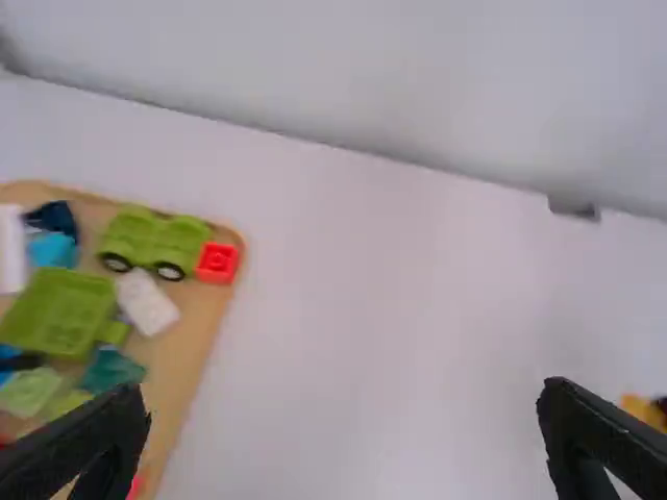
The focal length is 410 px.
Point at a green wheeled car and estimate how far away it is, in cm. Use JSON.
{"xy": [155, 242], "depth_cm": 37.5}
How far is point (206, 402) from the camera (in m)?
0.33
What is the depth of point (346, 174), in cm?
49.6
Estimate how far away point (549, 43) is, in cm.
40.3
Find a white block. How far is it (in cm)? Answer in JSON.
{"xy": [147, 303], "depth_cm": 35.1}
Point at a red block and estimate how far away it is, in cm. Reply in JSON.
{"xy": [218, 264], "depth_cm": 37.3}
